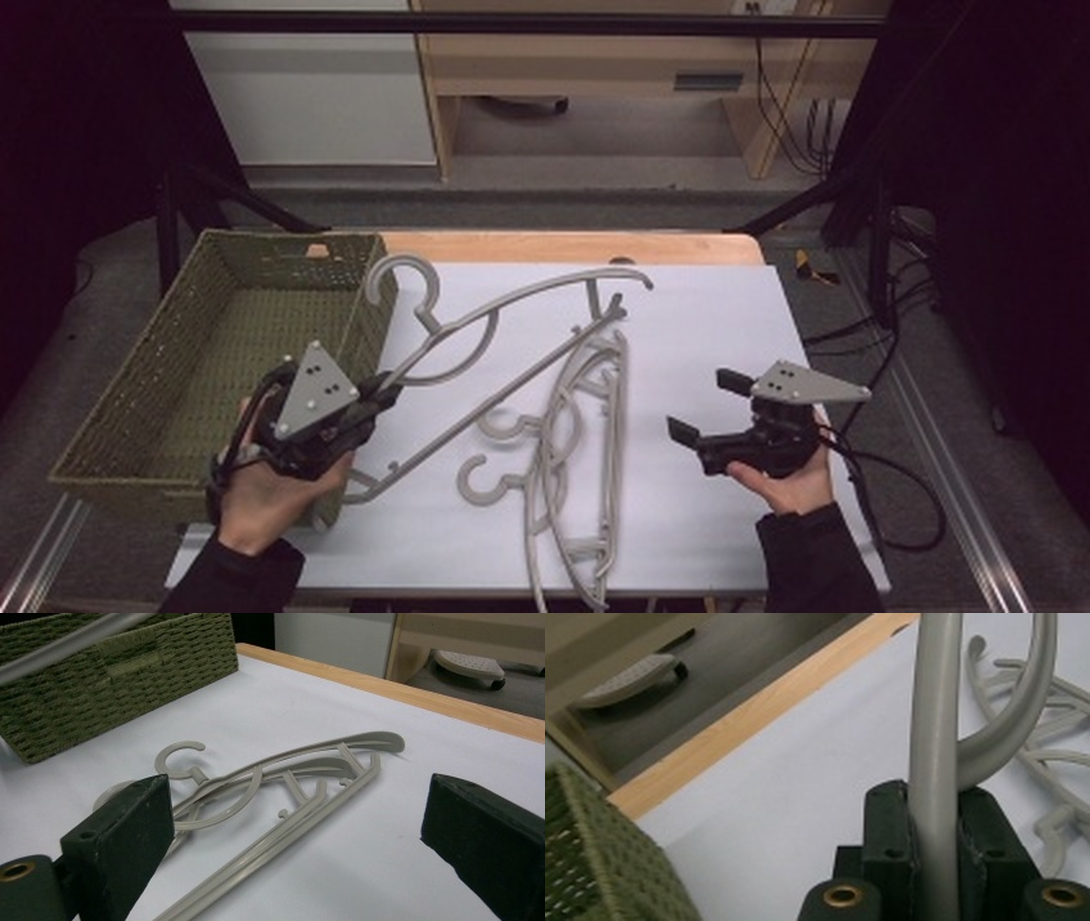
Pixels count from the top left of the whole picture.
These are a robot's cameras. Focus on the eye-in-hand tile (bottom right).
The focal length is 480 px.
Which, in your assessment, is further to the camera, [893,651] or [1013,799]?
[893,651]

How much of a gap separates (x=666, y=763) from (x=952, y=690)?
19.23 inches

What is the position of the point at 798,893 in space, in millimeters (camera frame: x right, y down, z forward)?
(-13, 93, 348)

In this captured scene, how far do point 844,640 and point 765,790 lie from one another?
10.43 inches

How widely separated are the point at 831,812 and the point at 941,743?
302mm

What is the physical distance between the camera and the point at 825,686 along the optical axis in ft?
1.696

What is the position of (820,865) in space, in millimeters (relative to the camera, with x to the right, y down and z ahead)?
(3, 74, 358)

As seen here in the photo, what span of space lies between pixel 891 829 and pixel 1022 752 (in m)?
0.290

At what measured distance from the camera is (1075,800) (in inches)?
11.59

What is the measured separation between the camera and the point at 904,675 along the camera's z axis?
48.8 cm

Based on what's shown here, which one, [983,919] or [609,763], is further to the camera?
[609,763]

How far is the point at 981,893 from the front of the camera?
0.074 m

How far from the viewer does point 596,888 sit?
0.408 meters

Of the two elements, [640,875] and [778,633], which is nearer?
[640,875]

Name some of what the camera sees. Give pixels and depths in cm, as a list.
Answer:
- grey bar (937, 783): 9.2 cm

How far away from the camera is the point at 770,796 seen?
16.92 inches

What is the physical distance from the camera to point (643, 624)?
141.4 centimetres

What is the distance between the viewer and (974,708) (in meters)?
0.419
